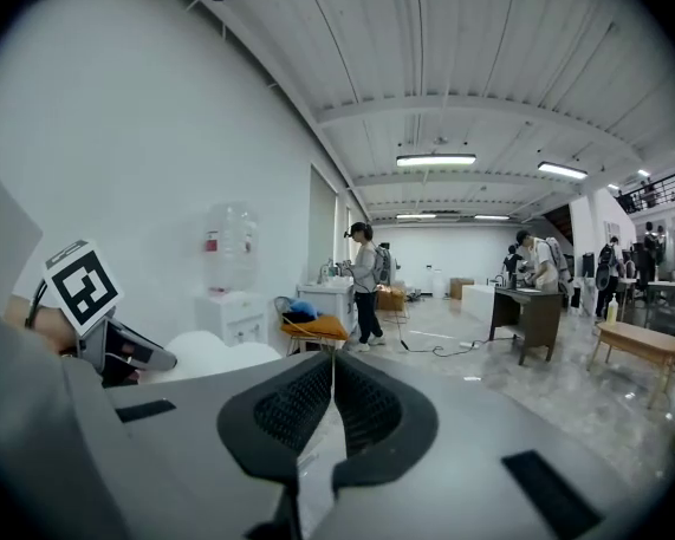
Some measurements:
Range to the spot at pixel <458, 371>? 153 cm
Please report the distance between the lens and the spot at pixel <491, 298>. 289 cm
Find the distance between the spot at pixel <427, 261> and the spot at pixel <463, 286>. 153 cm
The spot at pixel <463, 286>: more than 700 cm from the lens or not? No
Can you tell if the spot at pixel <241, 188> is more than 50 cm away from the camera? Yes
